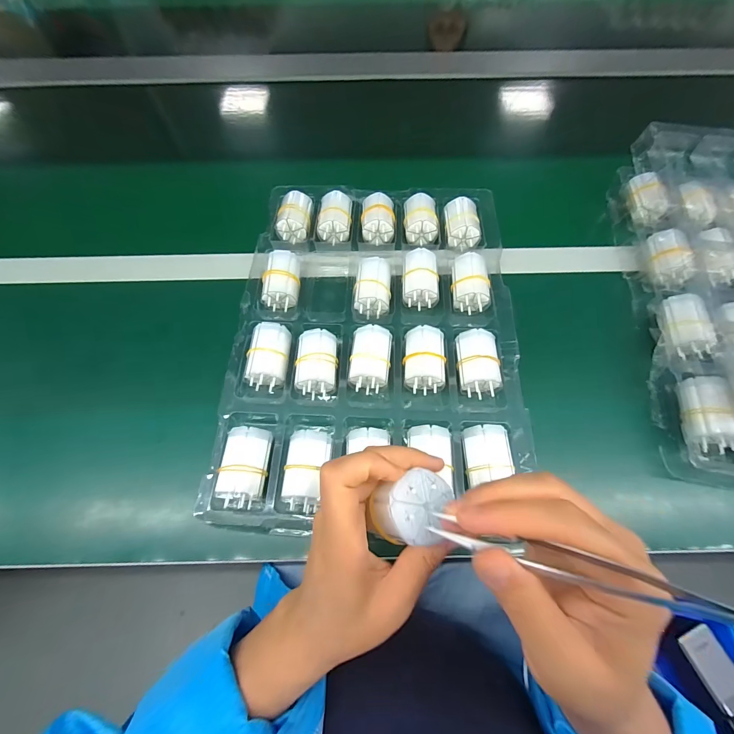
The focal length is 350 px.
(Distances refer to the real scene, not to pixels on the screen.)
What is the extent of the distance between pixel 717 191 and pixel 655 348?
0.231 meters

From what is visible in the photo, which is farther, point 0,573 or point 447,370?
point 0,573

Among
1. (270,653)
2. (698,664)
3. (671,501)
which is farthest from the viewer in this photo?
(698,664)

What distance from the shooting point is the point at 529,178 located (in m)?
1.611

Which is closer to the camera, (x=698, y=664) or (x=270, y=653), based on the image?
(x=270, y=653)

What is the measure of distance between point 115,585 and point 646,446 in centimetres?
109.4

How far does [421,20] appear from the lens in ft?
4.014

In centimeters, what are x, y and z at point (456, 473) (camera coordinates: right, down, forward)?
(7.5, 8.9, 29.0)

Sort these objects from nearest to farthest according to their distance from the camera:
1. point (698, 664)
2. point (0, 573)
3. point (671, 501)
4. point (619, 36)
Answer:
1. point (671, 501)
2. point (698, 664)
3. point (0, 573)
4. point (619, 36)

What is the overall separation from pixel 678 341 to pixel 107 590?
45.90 inches

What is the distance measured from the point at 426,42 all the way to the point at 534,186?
744 millimetres

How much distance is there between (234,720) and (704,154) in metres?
0.724

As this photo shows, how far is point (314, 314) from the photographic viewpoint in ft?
1.239

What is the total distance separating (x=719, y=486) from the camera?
0.999 ft

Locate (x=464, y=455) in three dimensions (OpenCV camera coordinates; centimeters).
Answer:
(8.4, 7.6, 29.9)

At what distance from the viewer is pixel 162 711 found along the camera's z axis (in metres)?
0.198

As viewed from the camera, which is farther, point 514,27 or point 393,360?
point 514,27

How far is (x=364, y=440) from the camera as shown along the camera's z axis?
0.957ft

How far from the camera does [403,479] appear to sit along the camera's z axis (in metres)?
0.187

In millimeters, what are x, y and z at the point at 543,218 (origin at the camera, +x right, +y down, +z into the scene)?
(816, -689, 1600)

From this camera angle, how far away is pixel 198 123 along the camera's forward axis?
1.158 meters

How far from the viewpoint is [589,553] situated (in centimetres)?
13.5

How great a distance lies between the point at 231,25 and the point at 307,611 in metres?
1.311
